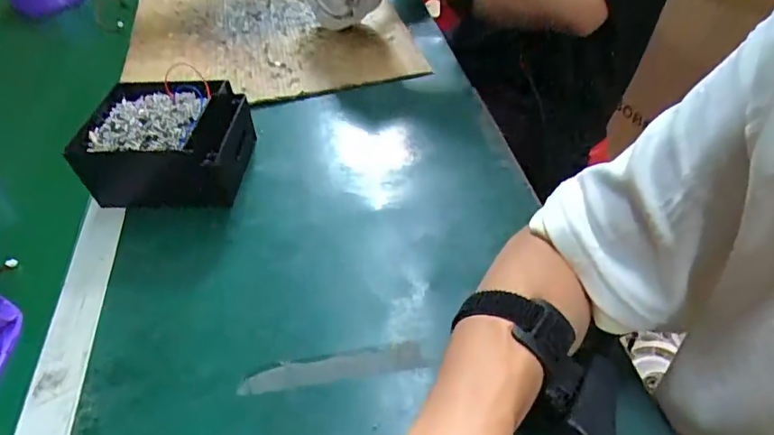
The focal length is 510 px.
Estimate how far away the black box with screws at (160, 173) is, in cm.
53.6
